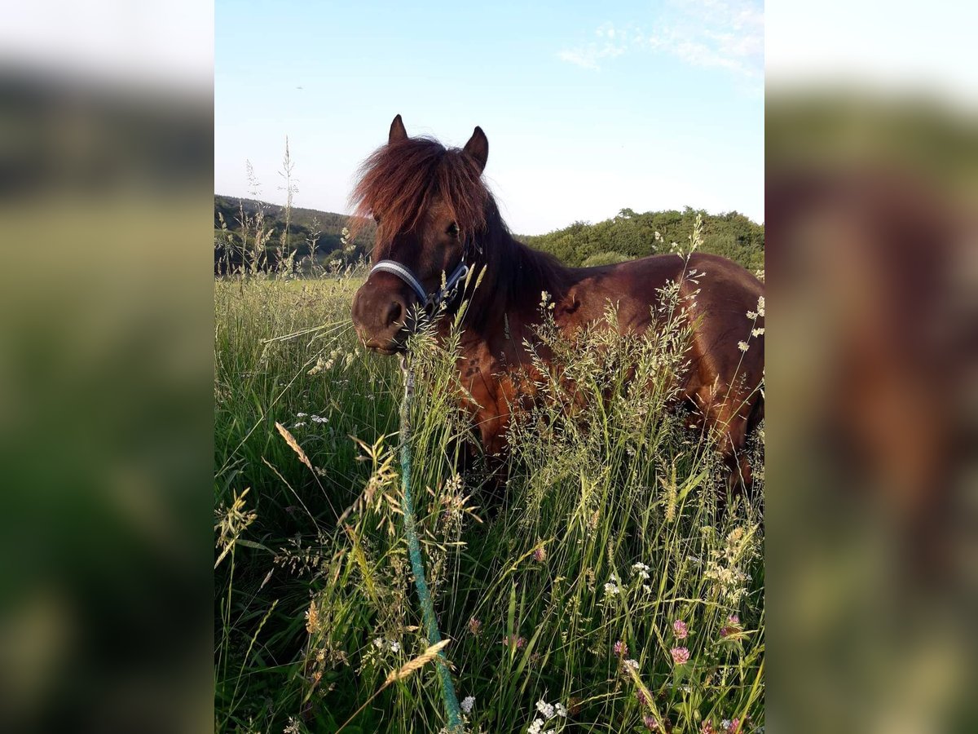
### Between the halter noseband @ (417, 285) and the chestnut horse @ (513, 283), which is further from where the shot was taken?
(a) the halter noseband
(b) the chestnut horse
b

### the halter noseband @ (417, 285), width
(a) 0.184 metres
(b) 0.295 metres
a

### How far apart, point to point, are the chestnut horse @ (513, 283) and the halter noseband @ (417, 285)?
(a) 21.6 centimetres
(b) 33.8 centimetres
b

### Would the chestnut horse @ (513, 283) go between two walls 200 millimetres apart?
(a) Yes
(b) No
b

